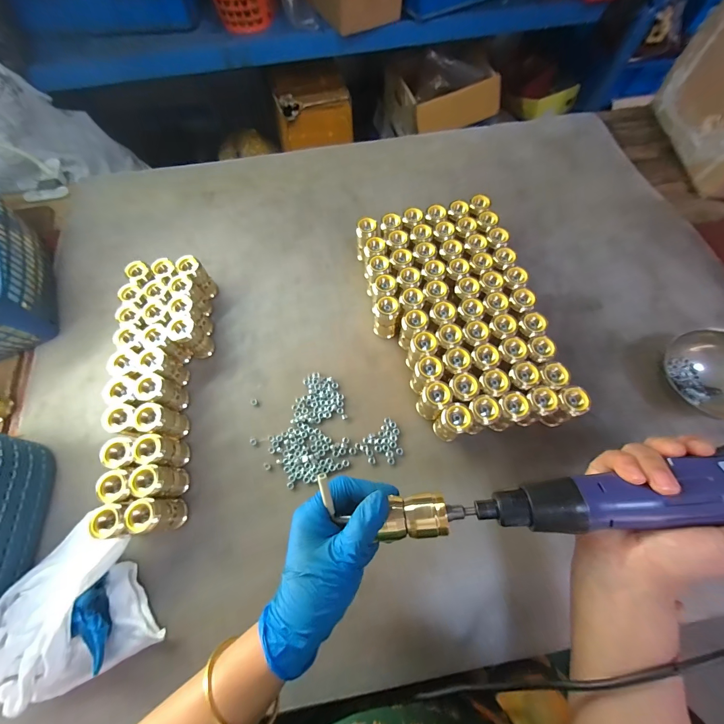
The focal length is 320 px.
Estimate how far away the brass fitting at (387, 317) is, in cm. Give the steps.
Endpoints: (386, 295), (386, 338)
Actual span ~ 5.7 cm
Span in the image = 338 - 295 = 43 px
Depth = focal length * actual span / span in the image = 320 * 5.7 / 43 = 42.4 cm
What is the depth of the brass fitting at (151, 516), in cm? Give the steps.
Endpoints: (123, 519), (188, 509)
Actual span ~ 7.0 cm
Span in the image = sqrt((188 - 123)**2 + (519 - 509)**2) = 66 px
Depth = focal length * actual span / span in the image = 320 * 7.0 / 66 = 33.9 cm
